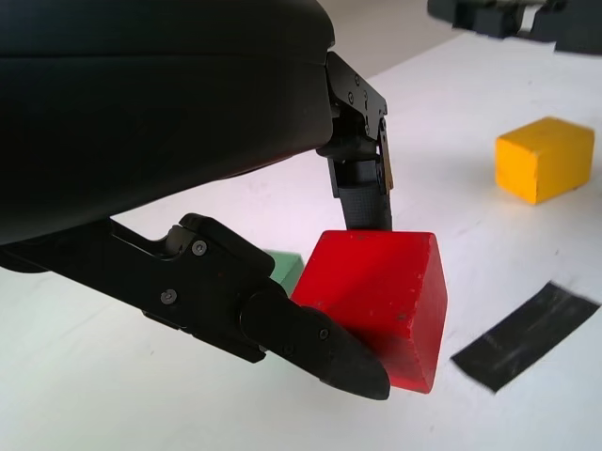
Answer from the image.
In terms of distance to the camera, which is greater: the surface at x=560, y=338 or the surface at x=555, y=265? Return JSON.
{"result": "surface at x=555, y=265"}
Could you figure out which of the surface at x=579, y=269 and the surface at x=503, y=223 is farther away? Return JSON.
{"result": "surface at x=503, y=223"}
How far is the surface at x=578, y=195 from me, looking through this camera (inches)? Return JSON.
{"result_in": 11.3}
For this image, determine the depth of the surface at x=554, y=240. [inches] Return JSON.
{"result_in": 10.1}
